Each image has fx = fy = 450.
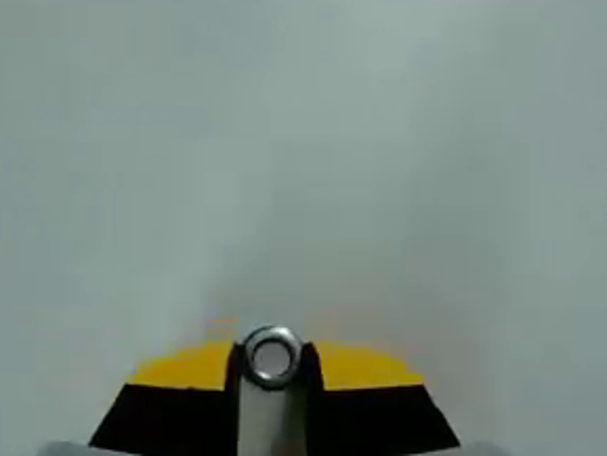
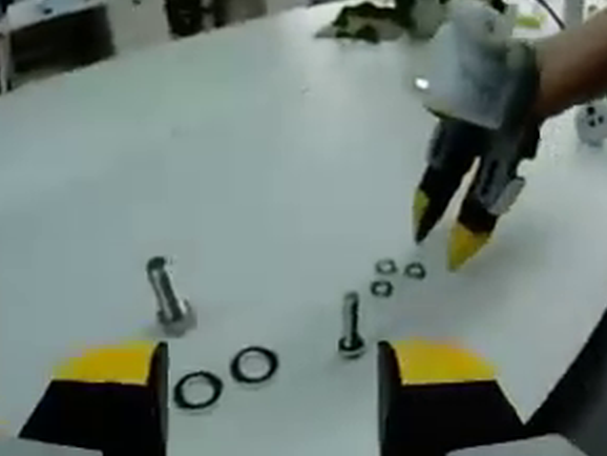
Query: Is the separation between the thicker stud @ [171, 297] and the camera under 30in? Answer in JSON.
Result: {"result": true}
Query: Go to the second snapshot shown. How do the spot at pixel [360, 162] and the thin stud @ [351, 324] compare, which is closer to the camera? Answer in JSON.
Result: {"result": "thin stud @ [351, 324]"}
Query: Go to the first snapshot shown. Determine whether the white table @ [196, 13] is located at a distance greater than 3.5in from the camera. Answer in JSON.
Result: {"result": true}
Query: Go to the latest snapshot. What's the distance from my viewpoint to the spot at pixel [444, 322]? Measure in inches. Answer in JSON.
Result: {"result_in": 13.3}
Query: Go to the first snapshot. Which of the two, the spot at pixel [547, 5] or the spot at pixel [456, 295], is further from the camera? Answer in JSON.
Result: {"result": "spot at pixel [547, 5]"}
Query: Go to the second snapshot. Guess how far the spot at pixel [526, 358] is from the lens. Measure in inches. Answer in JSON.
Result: {"result_in": 11.7}
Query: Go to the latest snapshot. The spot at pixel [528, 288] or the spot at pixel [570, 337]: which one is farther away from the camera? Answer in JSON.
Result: {"result": "spot at pixel [528, 288]"}
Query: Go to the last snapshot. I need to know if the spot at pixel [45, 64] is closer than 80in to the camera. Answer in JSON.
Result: {"result": false}
